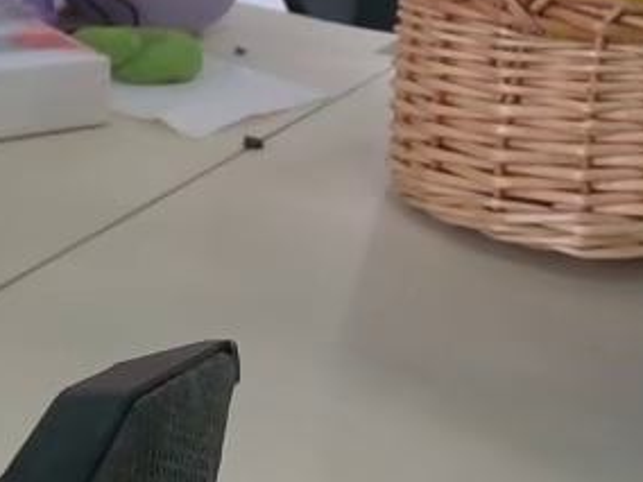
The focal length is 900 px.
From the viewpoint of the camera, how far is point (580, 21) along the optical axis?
320 millimetres

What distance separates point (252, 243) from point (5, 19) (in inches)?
9.20

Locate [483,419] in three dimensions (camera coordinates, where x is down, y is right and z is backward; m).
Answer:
(0.053, 0.048, -0.261)

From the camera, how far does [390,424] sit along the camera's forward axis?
0.258m

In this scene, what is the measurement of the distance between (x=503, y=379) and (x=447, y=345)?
0.082 feet

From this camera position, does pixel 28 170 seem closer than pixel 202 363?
No

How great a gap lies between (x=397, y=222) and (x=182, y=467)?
306 millimetres

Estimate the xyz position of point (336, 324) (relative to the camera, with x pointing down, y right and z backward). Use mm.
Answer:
(29, 6, -308)

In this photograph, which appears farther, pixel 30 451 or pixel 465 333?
pixel 465 333

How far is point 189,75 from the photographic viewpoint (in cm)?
55.7

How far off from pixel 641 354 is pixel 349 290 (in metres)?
0.107

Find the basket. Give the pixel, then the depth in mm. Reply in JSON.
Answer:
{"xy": [607, 100], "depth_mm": 323}

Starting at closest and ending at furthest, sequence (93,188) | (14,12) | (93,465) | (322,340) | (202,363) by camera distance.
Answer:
(93,465)
(202,363)
(322,340)
(93,188)
(14,12)

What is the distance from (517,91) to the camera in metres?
0.336

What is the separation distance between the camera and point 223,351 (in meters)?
0.100

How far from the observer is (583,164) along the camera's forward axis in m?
0.331

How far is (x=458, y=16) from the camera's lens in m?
0.347

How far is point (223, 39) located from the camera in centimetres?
66.7
